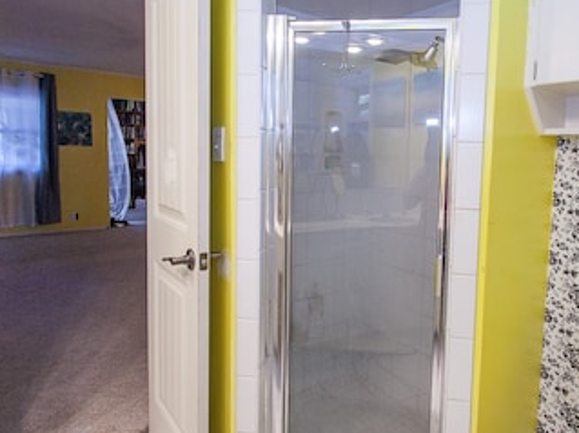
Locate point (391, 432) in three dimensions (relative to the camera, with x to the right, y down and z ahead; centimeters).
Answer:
(47, 94, 187)

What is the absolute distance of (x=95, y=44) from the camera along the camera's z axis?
481 centimetres

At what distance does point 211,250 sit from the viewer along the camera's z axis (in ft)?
5.49

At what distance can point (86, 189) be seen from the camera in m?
6.58

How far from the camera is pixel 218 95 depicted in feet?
5.22

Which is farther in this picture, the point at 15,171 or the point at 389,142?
the point at 15,171

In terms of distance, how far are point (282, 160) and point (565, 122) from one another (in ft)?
3.42

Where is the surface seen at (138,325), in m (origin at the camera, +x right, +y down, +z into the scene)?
(-1.02, 0.76, 3.39)

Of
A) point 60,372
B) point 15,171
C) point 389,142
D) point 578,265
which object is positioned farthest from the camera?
point 15,171

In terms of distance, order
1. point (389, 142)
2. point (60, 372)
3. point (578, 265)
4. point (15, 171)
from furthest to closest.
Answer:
point (15, 171)
point (60, 372)
point (389, 142)
point (578, 265)

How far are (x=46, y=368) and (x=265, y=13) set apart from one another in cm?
241

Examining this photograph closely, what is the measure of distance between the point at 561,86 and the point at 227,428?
1678 millimetres

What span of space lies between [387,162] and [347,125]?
0.25 m

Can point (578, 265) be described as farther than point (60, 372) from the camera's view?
No

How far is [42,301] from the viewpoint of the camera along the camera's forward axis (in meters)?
3.91

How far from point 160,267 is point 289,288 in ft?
1.73

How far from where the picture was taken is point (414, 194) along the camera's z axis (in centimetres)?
173

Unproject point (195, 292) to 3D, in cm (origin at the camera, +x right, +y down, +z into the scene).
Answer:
(-28, 24, 151)

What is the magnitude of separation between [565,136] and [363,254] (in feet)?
3.28

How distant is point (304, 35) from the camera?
5.11ft

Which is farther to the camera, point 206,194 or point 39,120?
point 39,120

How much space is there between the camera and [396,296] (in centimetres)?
194

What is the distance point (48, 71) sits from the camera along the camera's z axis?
241 inches
